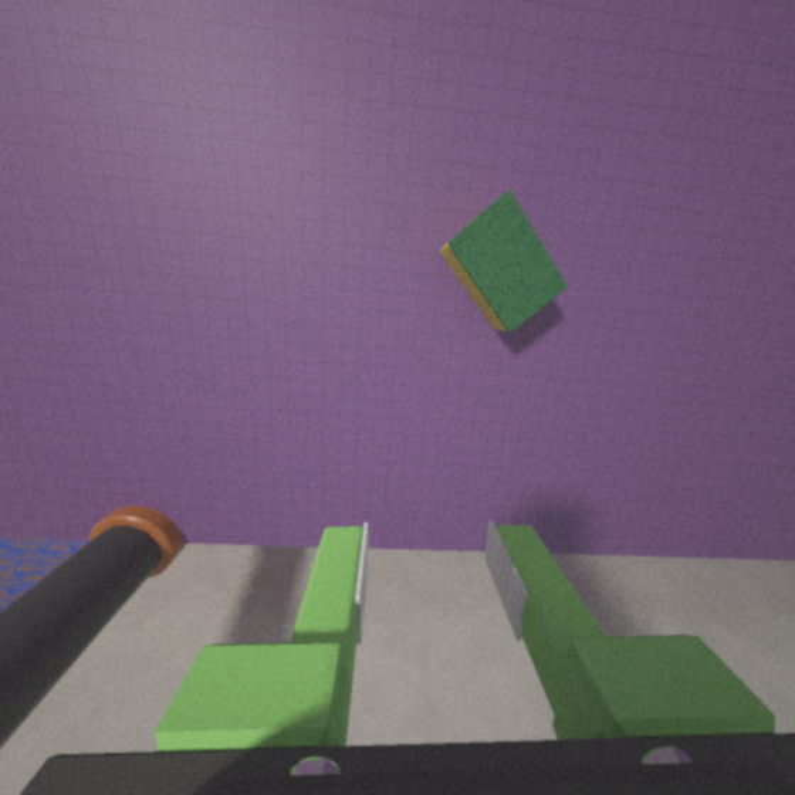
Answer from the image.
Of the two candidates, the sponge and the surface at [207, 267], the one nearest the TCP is the sponge.
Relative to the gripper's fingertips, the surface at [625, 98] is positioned 191mm right, 235mm up and 238mm forward.
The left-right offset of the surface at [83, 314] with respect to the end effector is 301mm left.
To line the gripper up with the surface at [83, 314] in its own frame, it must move 59mm up.
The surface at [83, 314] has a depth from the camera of 282mm.
